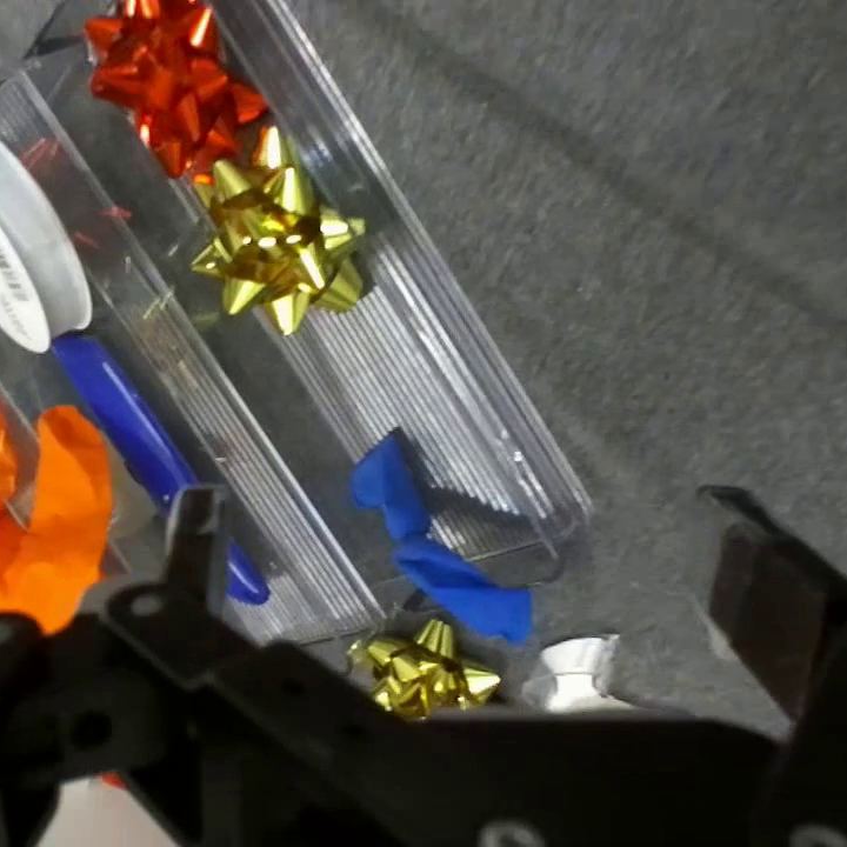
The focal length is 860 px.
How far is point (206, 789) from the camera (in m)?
0.10
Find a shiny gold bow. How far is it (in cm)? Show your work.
Location: (277, 254)
Edges: (211, 177), (335, 310)
Size in pixels = sqrt((335 - 211)**2 + (310 - 177)**2) = 182 px
Physical size ~ 6.5 cm
Depth = focal length * physical size / size in pixels = 860 * 6.5 / 182 = 30.7 cm
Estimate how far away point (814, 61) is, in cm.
21.9
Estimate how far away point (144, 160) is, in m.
0.33
